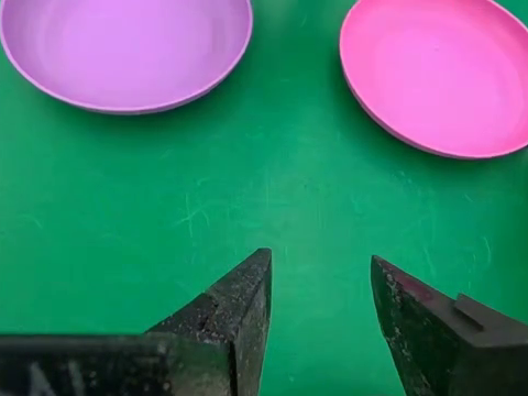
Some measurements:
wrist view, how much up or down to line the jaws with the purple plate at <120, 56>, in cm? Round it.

6 up

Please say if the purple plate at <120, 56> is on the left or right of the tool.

left

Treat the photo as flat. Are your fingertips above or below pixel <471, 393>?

above

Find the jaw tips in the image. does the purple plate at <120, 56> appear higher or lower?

higher

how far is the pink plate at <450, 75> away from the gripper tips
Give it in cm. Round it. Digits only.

29

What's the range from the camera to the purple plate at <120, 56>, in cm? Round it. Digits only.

29

